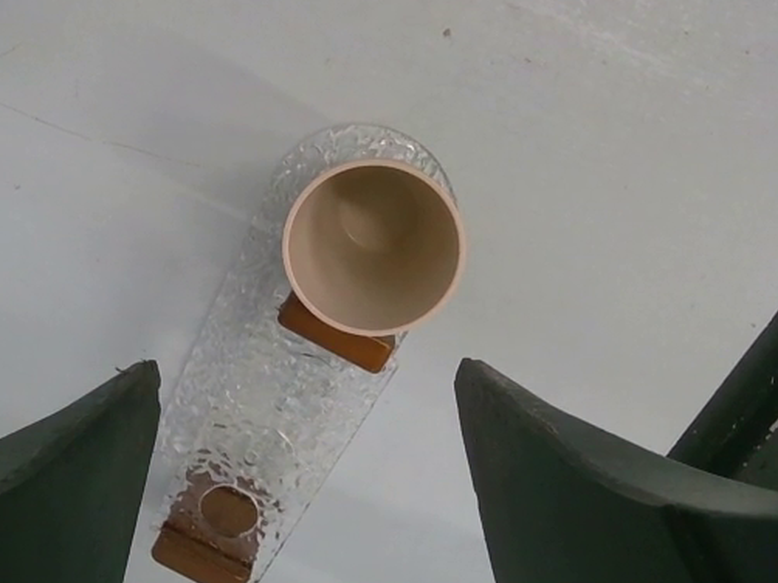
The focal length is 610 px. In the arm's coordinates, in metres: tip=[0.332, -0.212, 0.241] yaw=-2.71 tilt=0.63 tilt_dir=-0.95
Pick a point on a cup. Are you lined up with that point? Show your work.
Cup: pixel (374, 248)
Going straight down, the gripper lands at: (364, 221)
Offset right in the picture ≈ 0.006 m
Offset up in the picture ≈ -0.016 m
Picture right, in the arm's axes = (cos(yaw), sin(yaw)) = (cos(-2.71), sin(-2.71)) = (-0.908, -0.418)
Picture up, in the arm's axes = (-sin(yaw), cos(yaw)) = (0.418, -0.908)
Move = offset right × picture right + offset up × picture up = 0.006 × (-0.908, -0.418) + (-0.016) × (0.418, -0.908) = (-0.012, 0.012) m
Goal = tip + move = (0.332, -0.212) + (-0.012, 0.012) = (0.320, -0.200) m
Distance to move = √((-0.012)² + 0.012²) = 0.017 m
Lined up (within 0.02 m)? 0.017 < 0.02, so yes
